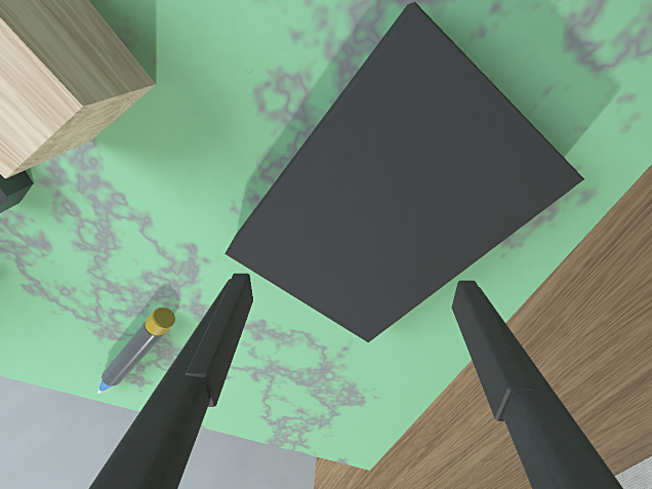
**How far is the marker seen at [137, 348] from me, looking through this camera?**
271 millimeters

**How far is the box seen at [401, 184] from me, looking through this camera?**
174 millimeters

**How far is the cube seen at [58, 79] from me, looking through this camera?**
128 millimeters

